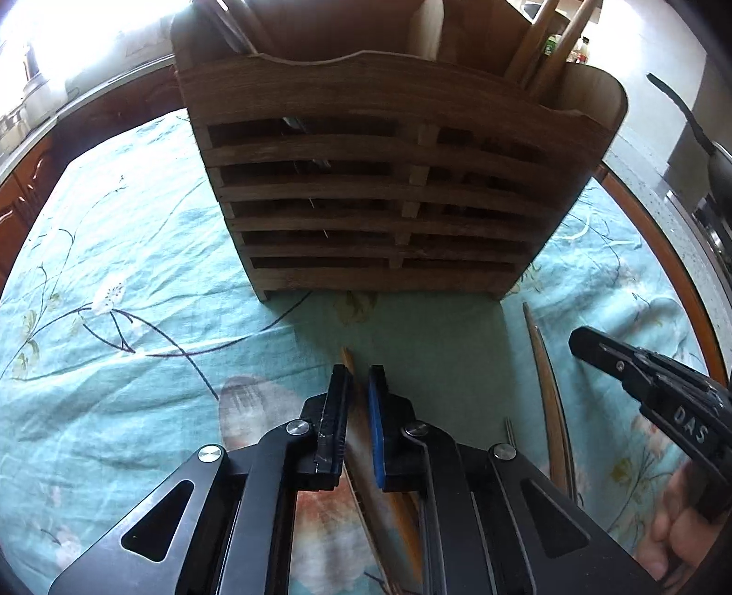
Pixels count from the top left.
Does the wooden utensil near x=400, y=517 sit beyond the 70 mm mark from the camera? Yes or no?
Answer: yes
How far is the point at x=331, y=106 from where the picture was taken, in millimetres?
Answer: 66 mm
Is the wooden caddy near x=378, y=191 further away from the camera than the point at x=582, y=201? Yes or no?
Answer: no
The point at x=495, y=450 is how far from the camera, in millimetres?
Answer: 67 mm
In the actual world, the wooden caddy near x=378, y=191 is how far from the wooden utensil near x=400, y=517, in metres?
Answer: 0.128 m
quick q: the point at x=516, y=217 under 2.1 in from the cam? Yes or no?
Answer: no
